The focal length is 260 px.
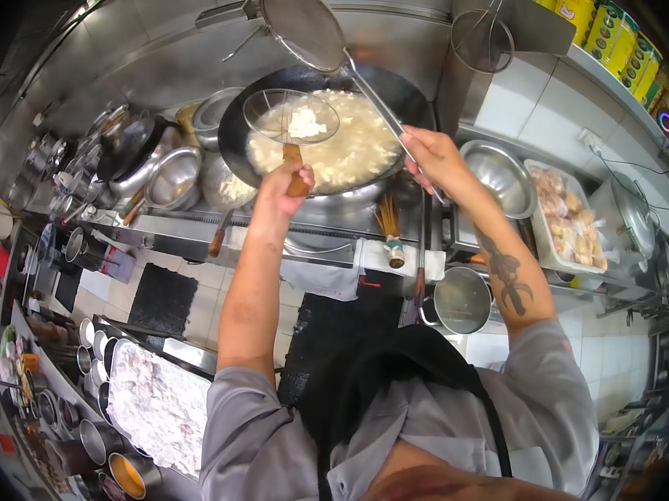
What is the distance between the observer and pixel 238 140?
0.748 metres

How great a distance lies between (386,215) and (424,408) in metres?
0.698

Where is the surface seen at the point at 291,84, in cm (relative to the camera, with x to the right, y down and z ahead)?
(-16.6, -65.8, 85.1)

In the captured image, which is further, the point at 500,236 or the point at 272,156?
the point at 272,156

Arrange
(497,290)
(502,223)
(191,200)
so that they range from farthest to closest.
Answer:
(191,200)
(497,290)
(502,223)

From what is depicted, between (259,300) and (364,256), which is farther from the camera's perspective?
(364,256)

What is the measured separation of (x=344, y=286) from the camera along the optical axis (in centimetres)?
100.0

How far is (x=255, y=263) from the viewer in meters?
0.366

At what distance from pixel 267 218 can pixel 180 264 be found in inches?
65.90

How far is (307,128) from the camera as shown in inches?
25.07

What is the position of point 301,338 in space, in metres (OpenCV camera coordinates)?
(-0.190, 0.510, 1.422)

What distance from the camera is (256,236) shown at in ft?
1.230

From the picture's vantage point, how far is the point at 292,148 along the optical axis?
0.527 m

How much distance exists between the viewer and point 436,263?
75.5 cm

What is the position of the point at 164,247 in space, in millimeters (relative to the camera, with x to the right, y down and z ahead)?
(-1172, -24, 1491)

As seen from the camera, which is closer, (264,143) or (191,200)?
(264,143)

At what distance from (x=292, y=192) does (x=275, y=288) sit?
153 mm

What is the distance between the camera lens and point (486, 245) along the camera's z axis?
0.314 metres

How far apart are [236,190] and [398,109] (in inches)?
26.95

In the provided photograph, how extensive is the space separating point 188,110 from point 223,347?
4.208 feet

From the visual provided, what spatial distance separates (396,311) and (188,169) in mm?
1345

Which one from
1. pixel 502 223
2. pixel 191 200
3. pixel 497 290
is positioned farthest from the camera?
pixel 191 200

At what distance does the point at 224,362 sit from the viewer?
32.8 cm
